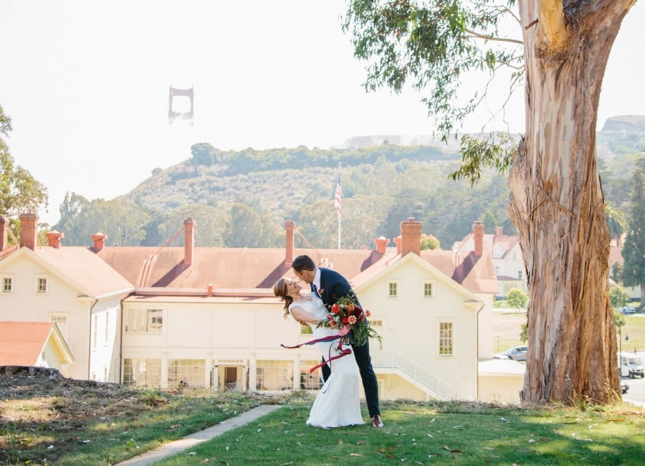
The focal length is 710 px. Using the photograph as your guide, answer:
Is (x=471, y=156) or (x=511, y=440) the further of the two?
(x=471, y=156)

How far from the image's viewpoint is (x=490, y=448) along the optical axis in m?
7.34

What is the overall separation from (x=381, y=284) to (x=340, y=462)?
29070mm

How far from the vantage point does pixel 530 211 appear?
1317 centimetres

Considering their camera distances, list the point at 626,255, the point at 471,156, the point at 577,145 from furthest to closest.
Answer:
1. the point at 626,255
2. the point at 471,156
3. the point at 577,145

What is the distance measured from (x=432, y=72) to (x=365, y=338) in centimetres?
1184

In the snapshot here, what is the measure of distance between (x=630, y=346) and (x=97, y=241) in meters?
43.7

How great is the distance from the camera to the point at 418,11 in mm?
16969

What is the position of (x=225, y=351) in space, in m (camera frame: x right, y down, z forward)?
(-4.83, 5.90, 35.47)

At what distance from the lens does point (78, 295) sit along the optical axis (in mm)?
32875

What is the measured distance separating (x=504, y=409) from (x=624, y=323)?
5582 cm

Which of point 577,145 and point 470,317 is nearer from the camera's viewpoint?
point 577,145

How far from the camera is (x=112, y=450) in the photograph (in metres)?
7.63

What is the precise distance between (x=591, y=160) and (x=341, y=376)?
6.94 metres

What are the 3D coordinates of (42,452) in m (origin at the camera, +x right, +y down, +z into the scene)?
(-3.04, 2.38, 7.75)

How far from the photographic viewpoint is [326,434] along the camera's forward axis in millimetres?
7961

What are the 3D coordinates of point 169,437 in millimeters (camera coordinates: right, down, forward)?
(-1788, 2391, 8328)

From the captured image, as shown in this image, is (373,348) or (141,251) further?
(141,251)

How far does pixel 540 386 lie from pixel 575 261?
7.56ft

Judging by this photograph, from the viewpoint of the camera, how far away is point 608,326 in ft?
41.2

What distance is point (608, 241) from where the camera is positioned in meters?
12.7

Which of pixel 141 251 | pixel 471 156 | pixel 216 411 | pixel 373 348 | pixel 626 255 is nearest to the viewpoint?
pixel 216 411

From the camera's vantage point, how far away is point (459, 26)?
17016mm
